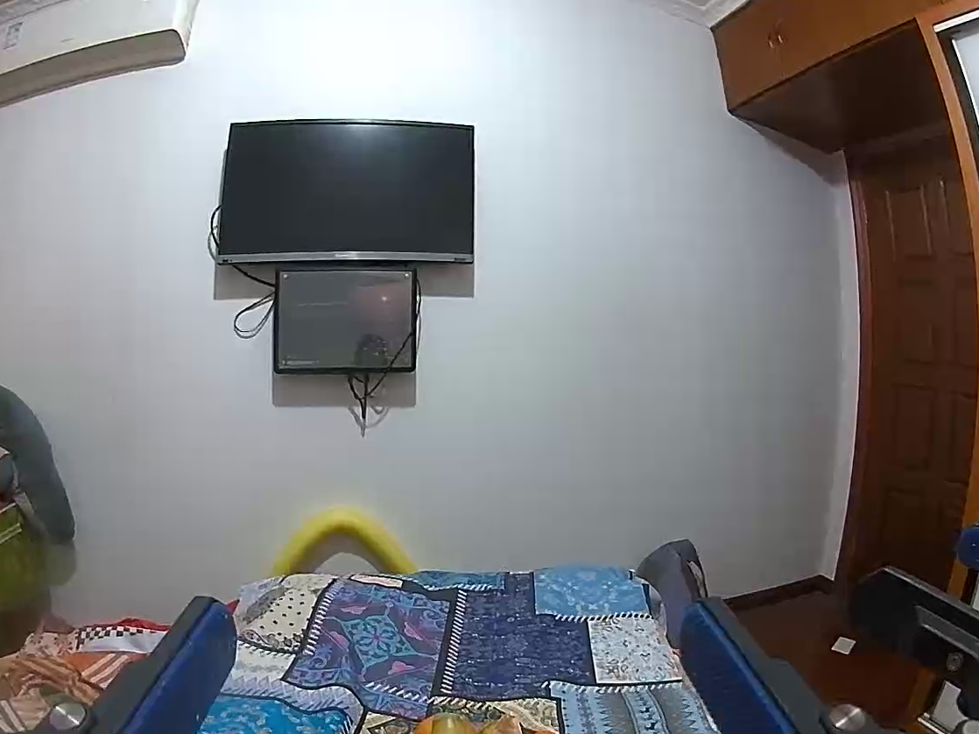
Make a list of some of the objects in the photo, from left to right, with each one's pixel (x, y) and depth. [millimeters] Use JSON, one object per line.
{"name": "black flat screen television", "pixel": [296, 190], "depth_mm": 1332}
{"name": "small black monitor", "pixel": [355, 321], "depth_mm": 1418}
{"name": "yellow foam tube", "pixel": [382, 547], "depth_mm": 1574}

